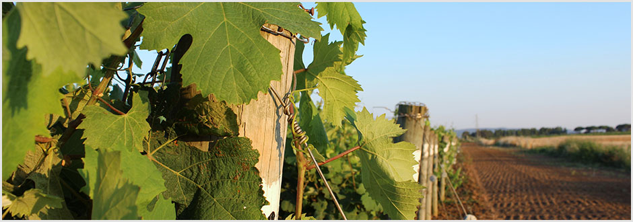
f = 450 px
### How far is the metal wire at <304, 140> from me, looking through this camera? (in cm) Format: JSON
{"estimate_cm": 89.9}

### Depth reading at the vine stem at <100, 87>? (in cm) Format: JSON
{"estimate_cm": 68.3}

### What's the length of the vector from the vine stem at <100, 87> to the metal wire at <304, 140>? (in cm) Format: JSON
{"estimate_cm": 38.6}

